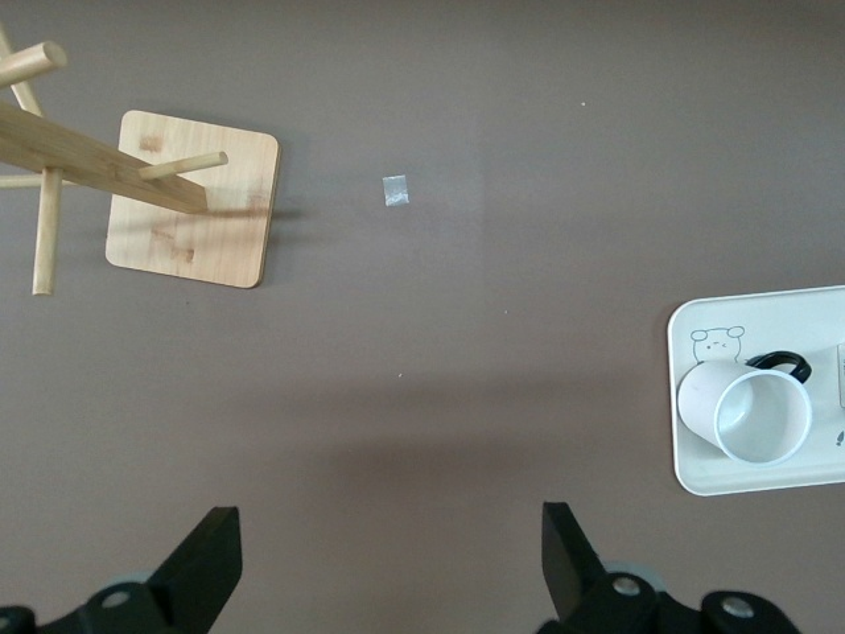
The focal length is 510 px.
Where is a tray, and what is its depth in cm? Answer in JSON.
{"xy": [734, 329], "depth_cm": 55.4}
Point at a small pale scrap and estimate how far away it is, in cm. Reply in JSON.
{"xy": [394, 184], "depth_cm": 53.3}
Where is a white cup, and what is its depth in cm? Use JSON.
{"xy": [753, 412], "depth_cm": 54.8}
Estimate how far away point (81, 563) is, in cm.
56.0
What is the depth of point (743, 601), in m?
0.095
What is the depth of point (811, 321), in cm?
55.5
